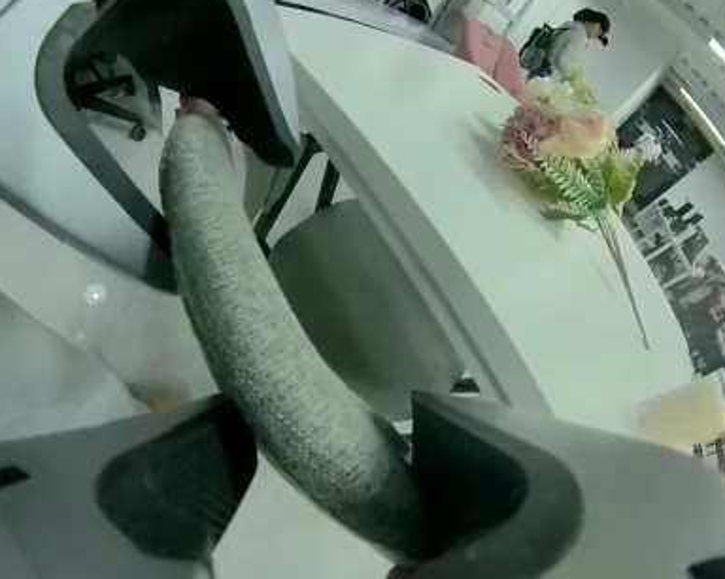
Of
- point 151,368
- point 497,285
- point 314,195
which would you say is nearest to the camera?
point 497,285

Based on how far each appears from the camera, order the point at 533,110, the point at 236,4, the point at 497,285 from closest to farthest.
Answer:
the point at 236,4, the point at 497,285, the point at 533,110

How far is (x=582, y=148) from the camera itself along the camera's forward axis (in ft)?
0.588

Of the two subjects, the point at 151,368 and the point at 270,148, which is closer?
the point at 270,148

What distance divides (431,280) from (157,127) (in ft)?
4.493

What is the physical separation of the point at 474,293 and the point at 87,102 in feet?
4.828

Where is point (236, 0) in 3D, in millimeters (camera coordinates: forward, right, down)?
(57, -37, -90)

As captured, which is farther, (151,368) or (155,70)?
(151,368)

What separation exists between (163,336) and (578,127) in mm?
952

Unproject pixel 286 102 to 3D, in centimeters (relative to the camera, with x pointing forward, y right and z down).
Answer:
(9.8, -3.0, -7.6)

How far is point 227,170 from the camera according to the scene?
0.083m

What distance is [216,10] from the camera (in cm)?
5.8

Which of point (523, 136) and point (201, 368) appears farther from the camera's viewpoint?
point (201, 368)

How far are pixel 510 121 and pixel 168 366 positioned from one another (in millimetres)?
910

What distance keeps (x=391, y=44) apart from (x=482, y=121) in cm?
17.7

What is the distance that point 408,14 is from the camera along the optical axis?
1.623 meters

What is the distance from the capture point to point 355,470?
0.237 feet

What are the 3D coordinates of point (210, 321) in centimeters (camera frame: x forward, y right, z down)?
(6.7, -3.9, 0.9)

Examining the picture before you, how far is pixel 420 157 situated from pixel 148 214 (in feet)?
0.584

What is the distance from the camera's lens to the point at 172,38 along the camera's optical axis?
0.069 metres

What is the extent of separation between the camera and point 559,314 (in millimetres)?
188

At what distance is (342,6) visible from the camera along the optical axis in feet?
2.786

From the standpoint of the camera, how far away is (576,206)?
22.1 centimetres
